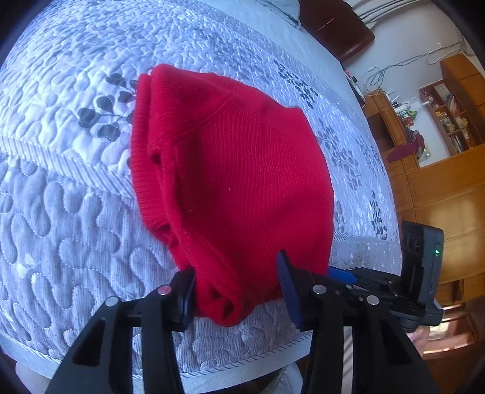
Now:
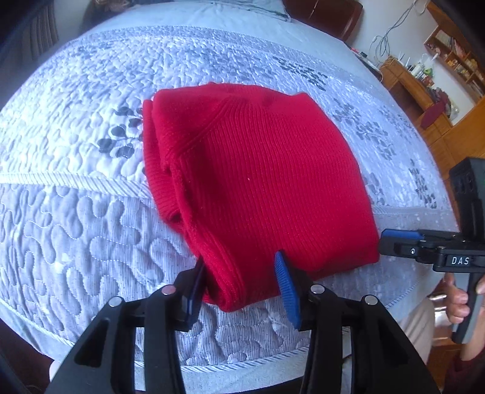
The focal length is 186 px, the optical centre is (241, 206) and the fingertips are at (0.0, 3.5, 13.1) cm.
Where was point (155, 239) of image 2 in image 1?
[136, 248]
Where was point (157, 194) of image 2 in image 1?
[142, 196]
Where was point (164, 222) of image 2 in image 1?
[147, 229]
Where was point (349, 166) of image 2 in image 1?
[325, 194]
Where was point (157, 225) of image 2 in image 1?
[140, 232]
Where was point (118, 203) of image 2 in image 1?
[95, 198]
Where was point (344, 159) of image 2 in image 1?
[322, 186]
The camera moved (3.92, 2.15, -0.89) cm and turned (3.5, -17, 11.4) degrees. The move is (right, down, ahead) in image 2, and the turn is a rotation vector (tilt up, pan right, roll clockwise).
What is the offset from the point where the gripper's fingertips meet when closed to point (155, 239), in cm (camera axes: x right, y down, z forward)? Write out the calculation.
Match in image 1: (136, 248)
Lens distortion: large, but it has little effect on this depth
With the camera's turn undone = (136, 248) rotated by (-3.5, 17, -11.4) degrees = (209, 268)
Shift in x = 209 - 155 = 54 px
Pixels from centre = 209 - 241 = -32 px
Depth = (focal length * move right - pixels from centre * move ahead) / shift = (186 * 3.92 - (-32) * (-0.89)) / 54 = (729.12 - 28.48) / 54 = 700.64 / 54 = 13.0 cm
Right of the camera ≈ -6.6 cm
Down from the camera ≈ 2.5 cm
From the fingertips = (right, down, depth) - fingertips = (-6.6, 2.5, 13.0) - (0.0, 3.5, 13.1) = (-6.6, -1.0, -0.1) cm
Would closing now pinch that exact spot? no
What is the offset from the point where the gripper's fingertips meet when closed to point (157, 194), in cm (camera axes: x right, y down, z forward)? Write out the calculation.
Match in image 1: (142, 196)
Lens distortion: large, but it has little effect on this depth
With the camera's turn undone = (142, 196) rotated by (-3.5, 17, -11.4) degrees = (205, 220)
Shift in x = 205 - 157 = 48 px
Pixels from centre = 205 - 241 = -36 px
Depth = (focal length * move right - pixels from centre * move ahead) / shift = (186 * 3.92 - (-36) * (-0.89)) / 48 = (729.12 - 32.04) / 48 = 697.08 / 48 = 14.5 cm
Right of the camera ≈ -7.1 cm
Down from the camera ≈ -1.0 cm
From the fingertips = (right, down, depth) - fingertips = (-7.1, -1.0, 14.5) - (0.0, 3.5, 13.1) = (-7.1, -4.5, 1.4) cm
Would closing now pinch that exact spot? no
